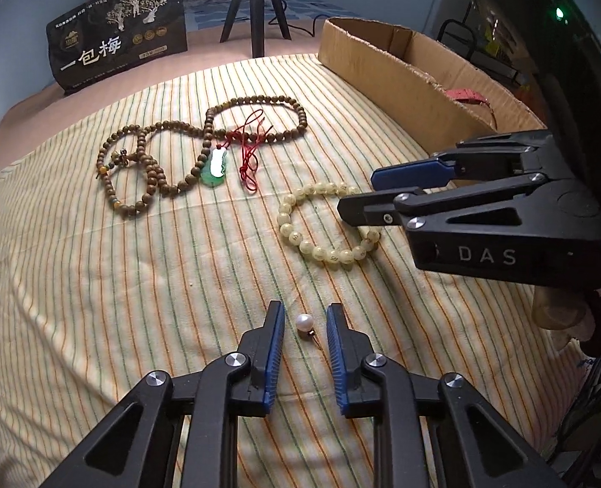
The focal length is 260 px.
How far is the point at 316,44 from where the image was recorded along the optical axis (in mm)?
335

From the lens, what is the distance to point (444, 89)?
0.930ft

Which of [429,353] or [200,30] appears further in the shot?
[200,30]

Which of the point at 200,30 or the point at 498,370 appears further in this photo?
the point at 200,30

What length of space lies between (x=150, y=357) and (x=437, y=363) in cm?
15.4

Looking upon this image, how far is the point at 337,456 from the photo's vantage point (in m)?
0.09

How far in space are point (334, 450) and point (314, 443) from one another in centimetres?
1.1

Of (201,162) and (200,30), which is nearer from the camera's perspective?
(201,162)

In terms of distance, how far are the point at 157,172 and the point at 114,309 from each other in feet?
0.32

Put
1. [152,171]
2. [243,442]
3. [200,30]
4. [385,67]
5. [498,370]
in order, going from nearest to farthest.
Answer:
1. [243,442]
2. [498,370]
3. [152,171]
4. [385,67]
5. [200,30]

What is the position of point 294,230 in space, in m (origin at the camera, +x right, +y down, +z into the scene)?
(-0.003, -0.008, 0.151)

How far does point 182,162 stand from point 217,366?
0.15 m

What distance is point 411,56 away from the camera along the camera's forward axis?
0.30m

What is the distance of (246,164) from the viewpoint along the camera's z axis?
0.546ft

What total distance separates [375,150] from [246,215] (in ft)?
0.38

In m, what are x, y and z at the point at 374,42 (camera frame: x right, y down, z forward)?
(0.105, -0.287, 0.277)

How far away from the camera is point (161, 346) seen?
4.43 inches

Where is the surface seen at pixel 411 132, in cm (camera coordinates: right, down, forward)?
(10.1, -10.2, 20.8)

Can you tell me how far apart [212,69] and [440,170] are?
0.910 feet

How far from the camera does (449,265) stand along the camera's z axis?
75 mm

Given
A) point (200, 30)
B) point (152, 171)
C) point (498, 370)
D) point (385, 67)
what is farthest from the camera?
point (200, 30)

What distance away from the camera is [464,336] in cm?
12.8

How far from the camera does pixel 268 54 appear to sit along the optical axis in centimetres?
29.7
